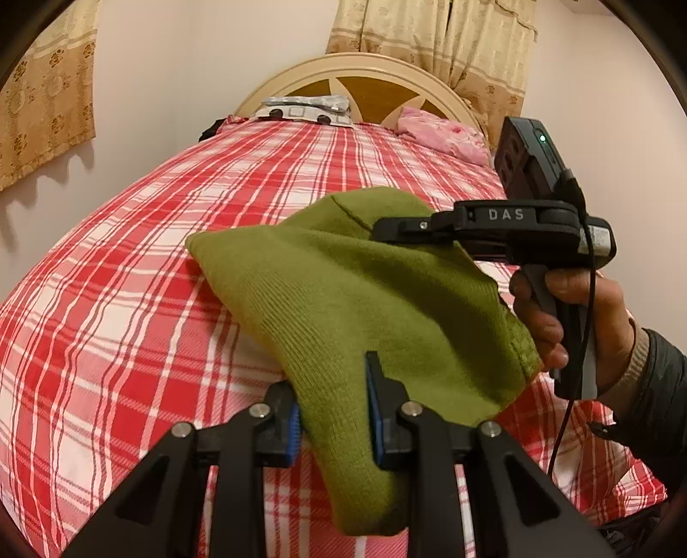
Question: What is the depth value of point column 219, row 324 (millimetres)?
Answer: About 226 millimetres.

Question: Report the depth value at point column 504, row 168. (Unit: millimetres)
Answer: About 174 millimetres.

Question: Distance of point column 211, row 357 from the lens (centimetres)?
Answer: It's about 20.1 centimetres away.

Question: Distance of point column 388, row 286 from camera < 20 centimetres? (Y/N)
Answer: Y

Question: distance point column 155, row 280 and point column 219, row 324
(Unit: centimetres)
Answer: 10.9 centimetres or so.

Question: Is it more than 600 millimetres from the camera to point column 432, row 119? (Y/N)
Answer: Y

